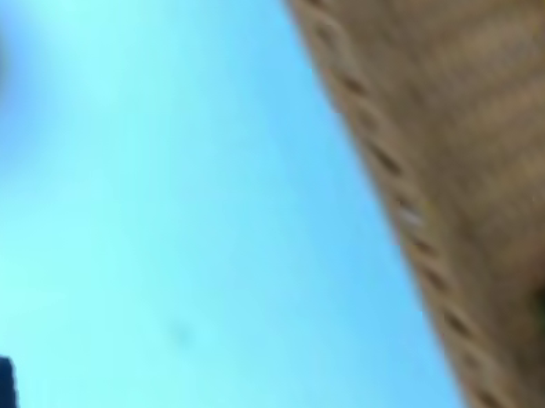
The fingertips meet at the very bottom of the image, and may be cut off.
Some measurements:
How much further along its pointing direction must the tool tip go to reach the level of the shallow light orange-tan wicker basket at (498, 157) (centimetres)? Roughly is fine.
about 18 cm
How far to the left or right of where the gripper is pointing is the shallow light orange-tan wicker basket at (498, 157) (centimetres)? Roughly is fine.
8 cm to the right
